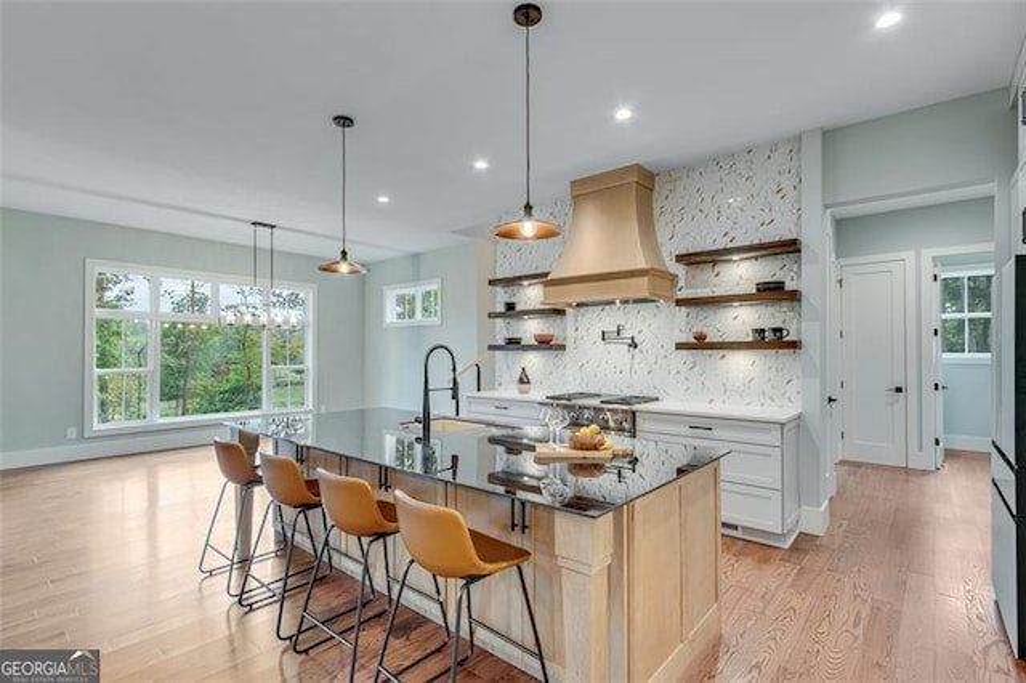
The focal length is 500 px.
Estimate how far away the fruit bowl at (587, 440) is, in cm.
230.1
